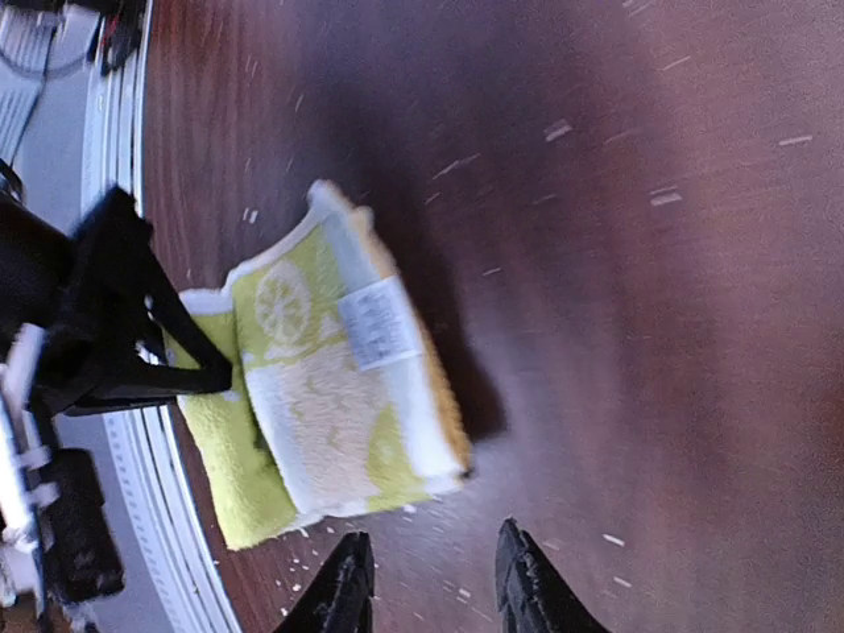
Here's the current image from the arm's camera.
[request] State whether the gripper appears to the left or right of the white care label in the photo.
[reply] Right
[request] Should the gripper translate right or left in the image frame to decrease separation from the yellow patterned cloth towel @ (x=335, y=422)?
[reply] Left
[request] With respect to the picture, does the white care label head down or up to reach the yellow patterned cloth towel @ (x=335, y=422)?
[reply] Down
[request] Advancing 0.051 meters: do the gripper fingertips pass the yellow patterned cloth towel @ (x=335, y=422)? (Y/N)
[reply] N
